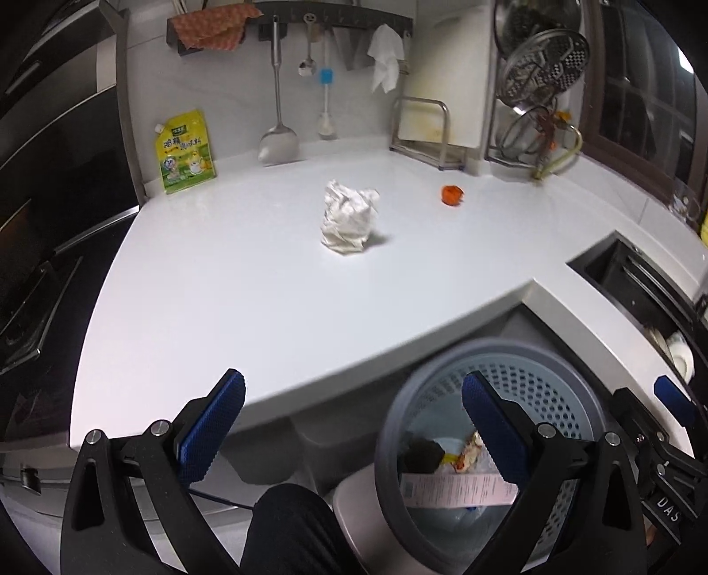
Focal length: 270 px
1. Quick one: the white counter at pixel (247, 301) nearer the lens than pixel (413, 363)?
Yep.
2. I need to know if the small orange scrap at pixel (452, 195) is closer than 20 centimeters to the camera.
Nope.
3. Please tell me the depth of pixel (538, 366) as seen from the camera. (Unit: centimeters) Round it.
Approximately 27 centimeters.
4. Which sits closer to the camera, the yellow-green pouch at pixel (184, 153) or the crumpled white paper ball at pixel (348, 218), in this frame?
The crumpled white paper ball.
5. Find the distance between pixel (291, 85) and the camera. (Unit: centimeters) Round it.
Approximately 49 centimeters.
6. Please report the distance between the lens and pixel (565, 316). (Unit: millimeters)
Approximately 233 millimeters.
